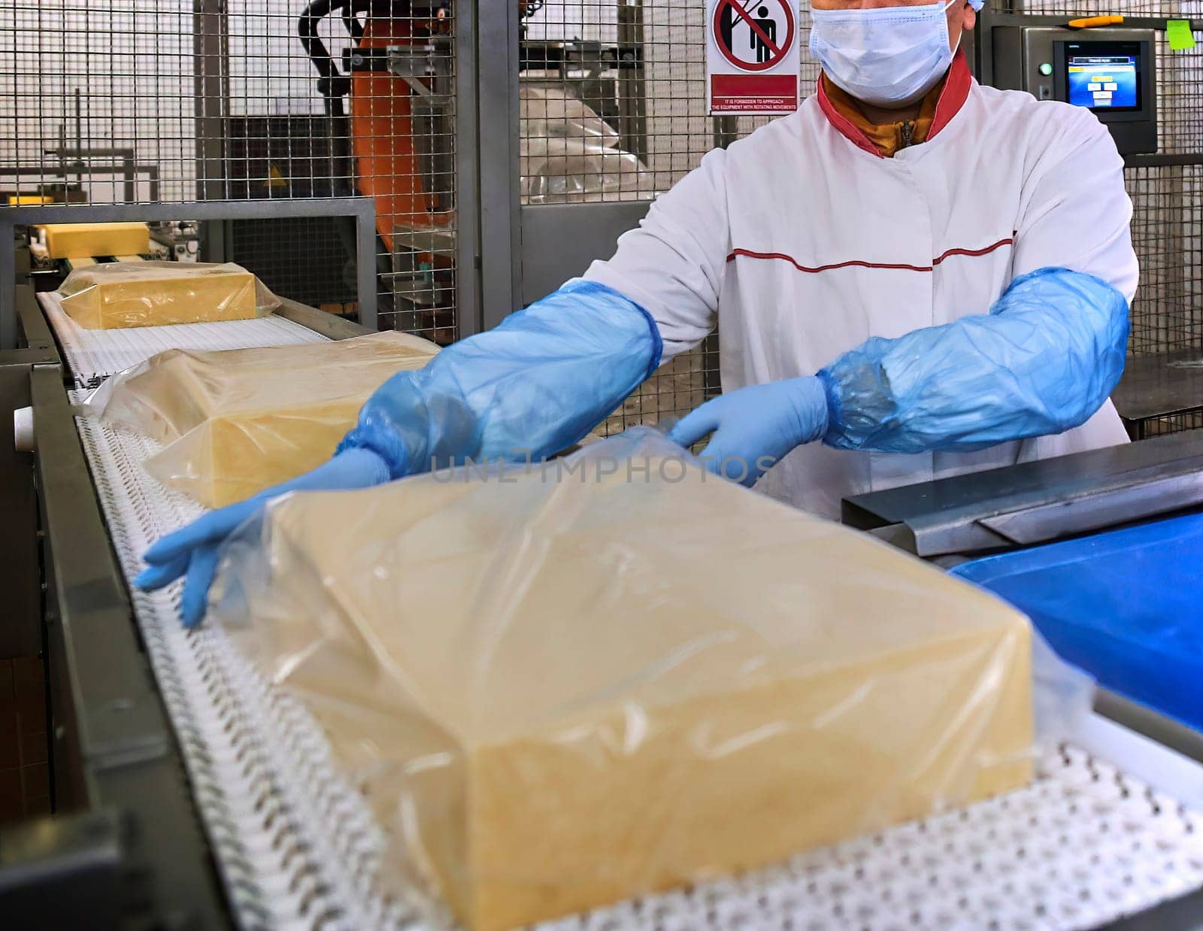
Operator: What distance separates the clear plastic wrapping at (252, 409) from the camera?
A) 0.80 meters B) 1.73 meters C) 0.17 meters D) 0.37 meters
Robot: B
